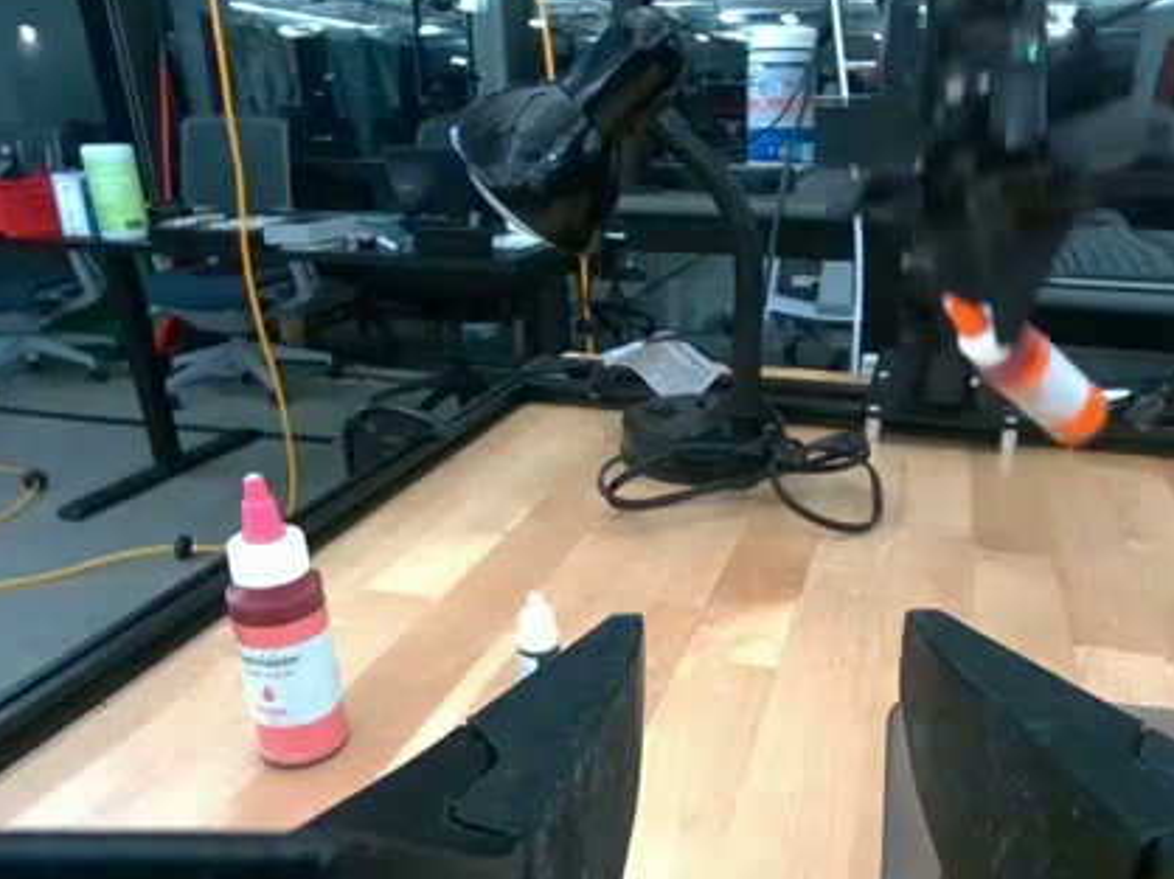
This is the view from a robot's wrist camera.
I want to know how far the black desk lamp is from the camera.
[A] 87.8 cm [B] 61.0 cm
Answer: B
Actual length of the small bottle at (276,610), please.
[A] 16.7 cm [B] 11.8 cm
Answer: B
